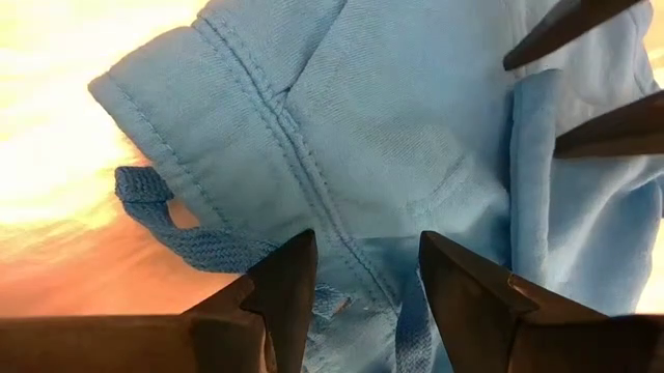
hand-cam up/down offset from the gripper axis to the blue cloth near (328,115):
4.1 cm up
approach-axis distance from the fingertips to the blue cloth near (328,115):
1.0 cm
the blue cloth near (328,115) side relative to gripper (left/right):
left
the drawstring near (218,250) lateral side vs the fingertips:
left
